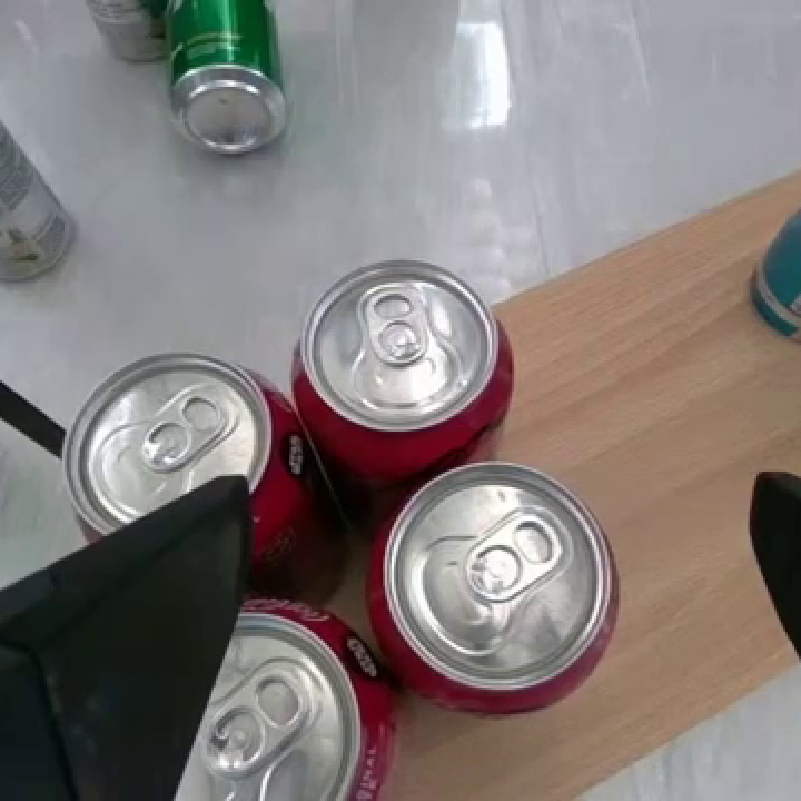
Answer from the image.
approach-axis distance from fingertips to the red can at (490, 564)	5.8 centimetres.
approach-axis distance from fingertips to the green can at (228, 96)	33.7 centimetres.
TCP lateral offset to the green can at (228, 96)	Left 12.8 centimetres.
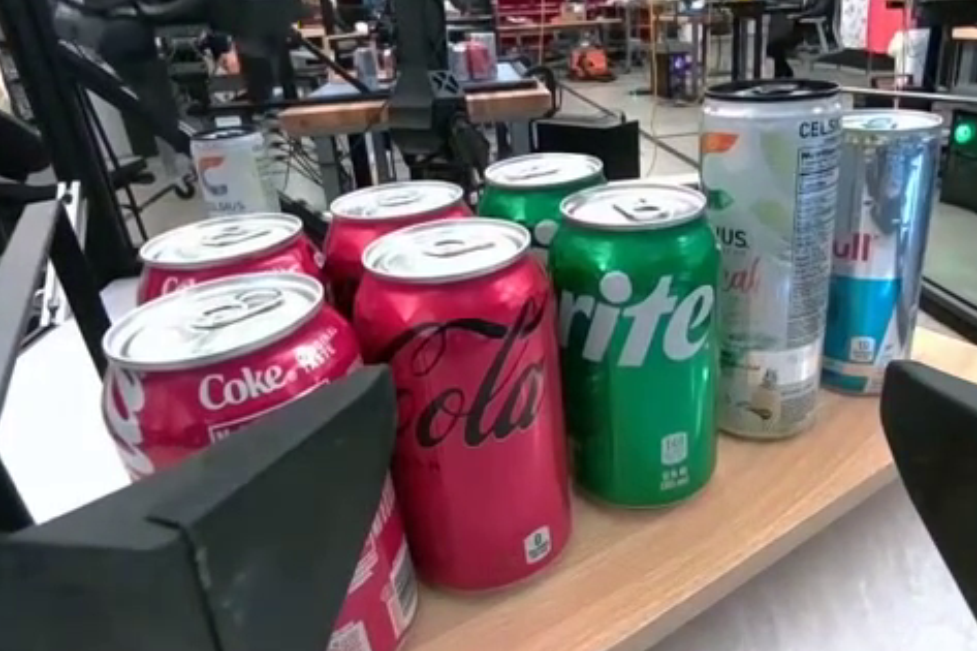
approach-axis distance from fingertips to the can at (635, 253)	12.7 centimetres.
